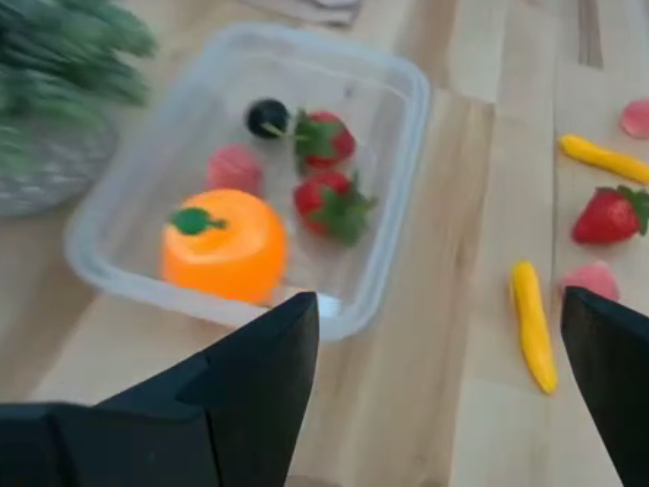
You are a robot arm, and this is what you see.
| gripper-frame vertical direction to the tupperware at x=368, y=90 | up |
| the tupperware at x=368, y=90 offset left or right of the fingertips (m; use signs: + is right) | -0.029 |
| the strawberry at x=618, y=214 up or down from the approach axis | down |
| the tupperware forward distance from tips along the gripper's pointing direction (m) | 0.249 |
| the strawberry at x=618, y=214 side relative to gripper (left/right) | right |
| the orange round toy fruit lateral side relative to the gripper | left |
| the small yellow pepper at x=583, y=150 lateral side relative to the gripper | right |
